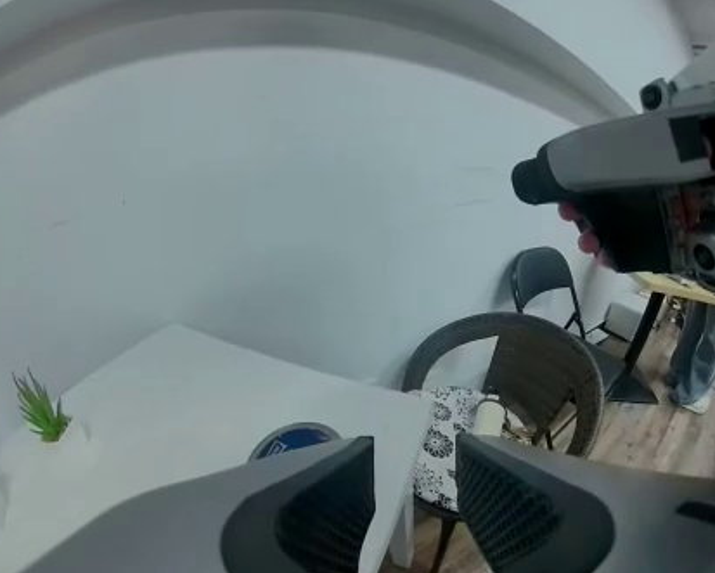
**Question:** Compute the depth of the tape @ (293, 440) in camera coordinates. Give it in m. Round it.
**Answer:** approx. 0.22 meters

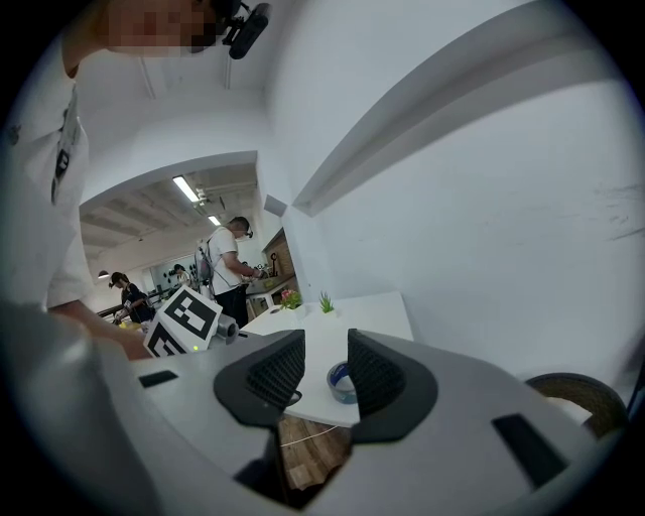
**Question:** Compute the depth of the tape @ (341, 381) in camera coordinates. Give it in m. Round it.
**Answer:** approx. 0.29 meters

